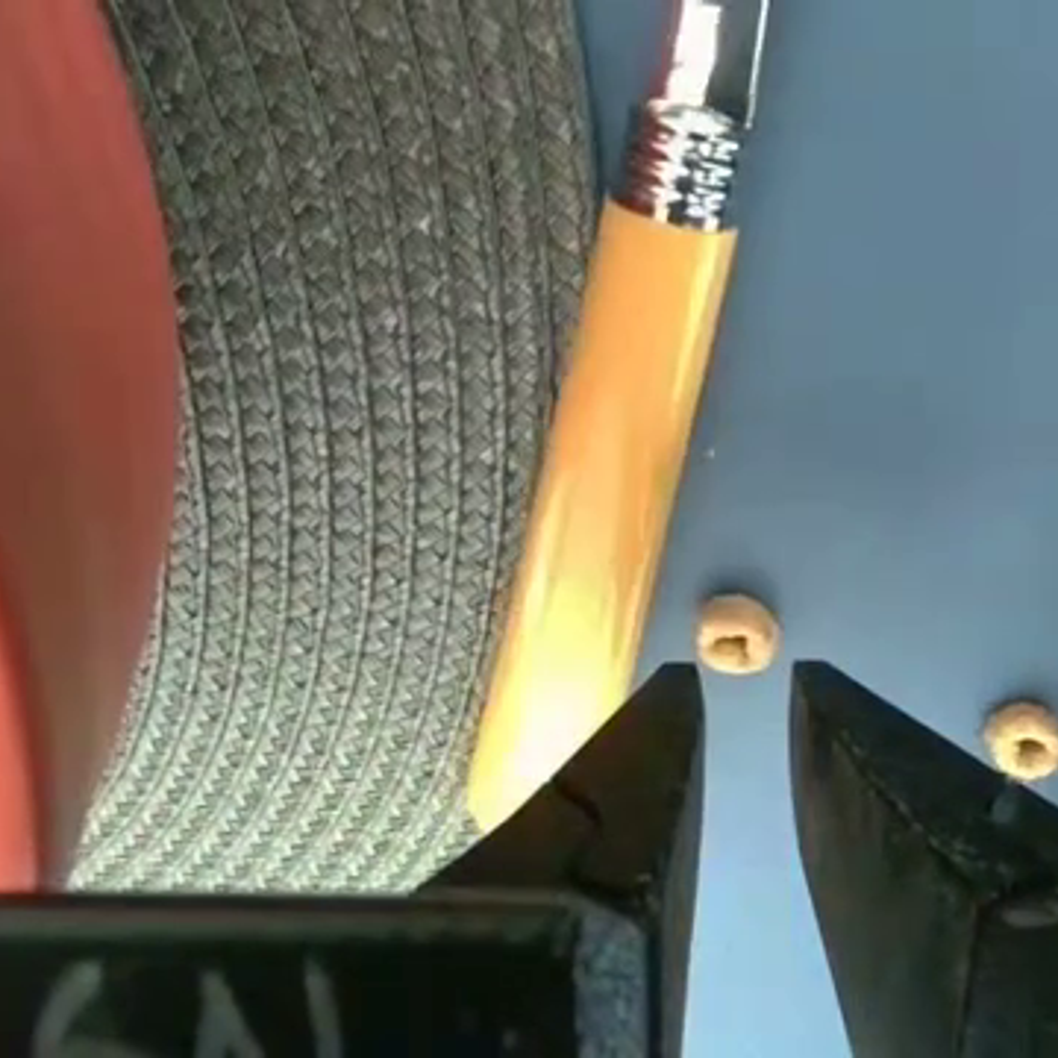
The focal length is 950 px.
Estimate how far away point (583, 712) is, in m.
0.118
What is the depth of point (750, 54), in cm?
8.6
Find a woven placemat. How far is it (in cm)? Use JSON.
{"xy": [339, 442], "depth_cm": 10.8}
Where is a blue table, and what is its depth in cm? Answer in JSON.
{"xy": [994, 351], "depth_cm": 10.4}
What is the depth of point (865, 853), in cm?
7.5
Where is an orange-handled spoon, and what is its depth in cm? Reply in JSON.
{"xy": [618, 504], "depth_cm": 10.6}
